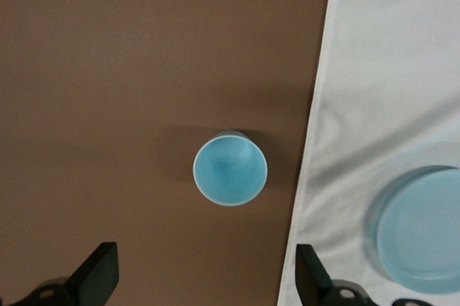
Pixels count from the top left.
Operator: Does the right side of the frame lie nearer to the blue plate at (424, 226) than the left side does?
Options: yes | no
Robot: yes
Operator: A vertical line starts at the photo's centre and slides sideways. To cross the blue plate at (424, 226) before reaching a side edge, which way should it slide, right or left?
Options: right | left
Robot: right
